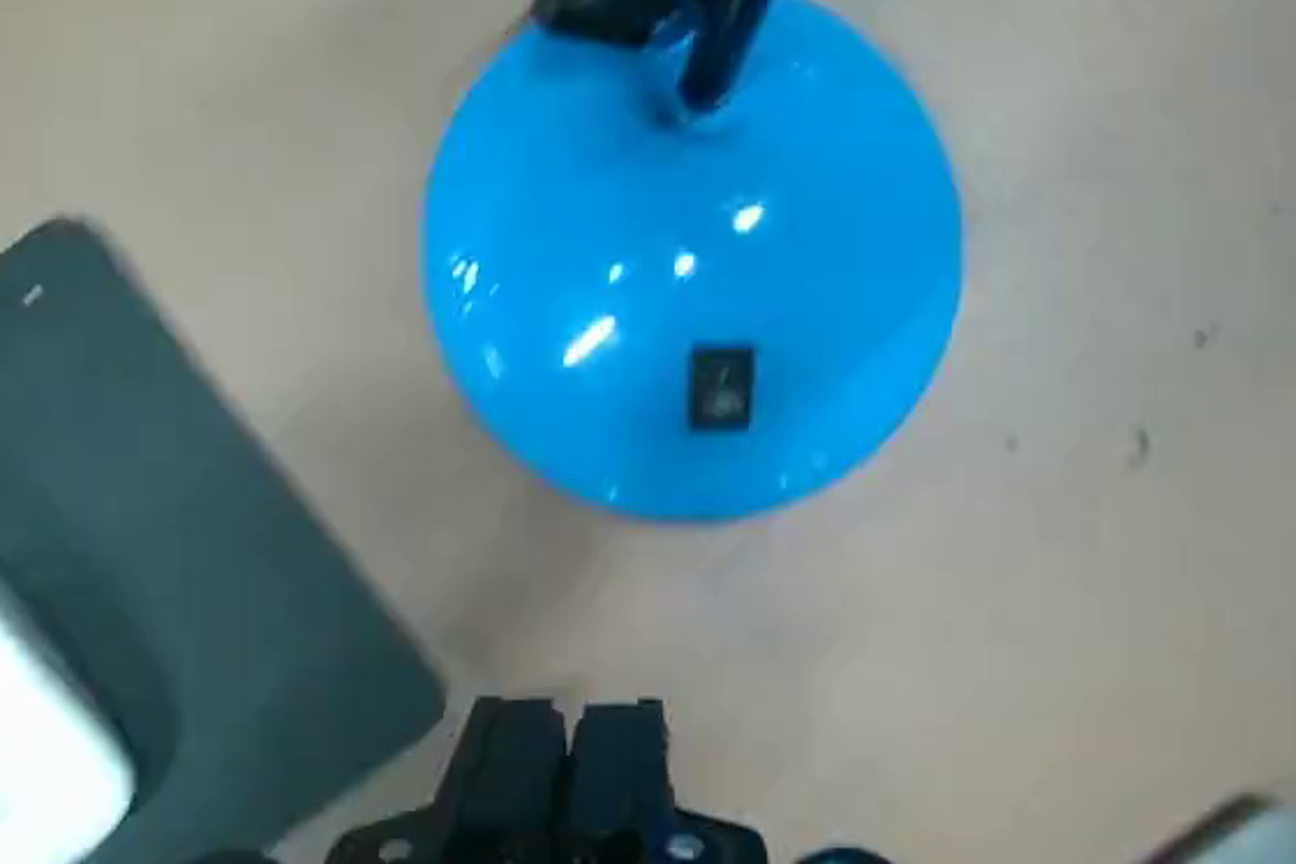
(1) In the real world, how wide is the small black rocker switch?
Solution: 1.4 centimeters
